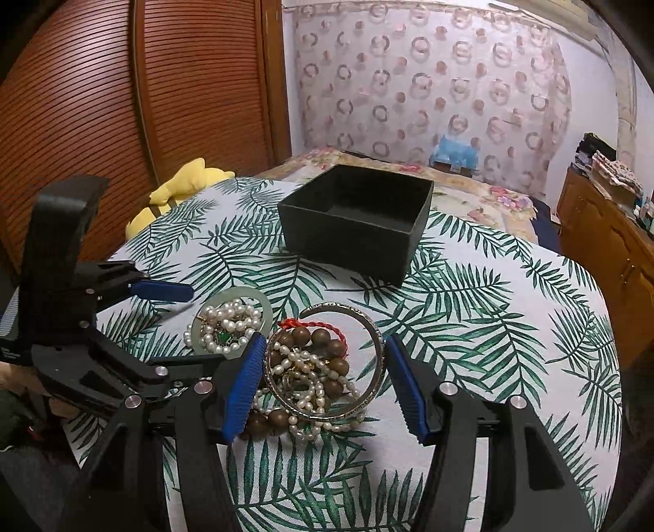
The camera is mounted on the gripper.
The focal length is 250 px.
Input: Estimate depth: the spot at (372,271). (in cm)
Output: roughly 22.5 cm
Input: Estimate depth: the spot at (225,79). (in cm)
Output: roughly 83.8 cm
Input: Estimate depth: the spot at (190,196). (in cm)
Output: roughly 65.3 cm
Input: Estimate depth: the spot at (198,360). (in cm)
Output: roughly 13.4 cm
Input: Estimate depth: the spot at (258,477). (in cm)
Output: roughly 11.2 cm
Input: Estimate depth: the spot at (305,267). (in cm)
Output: roughly 24.8 cm
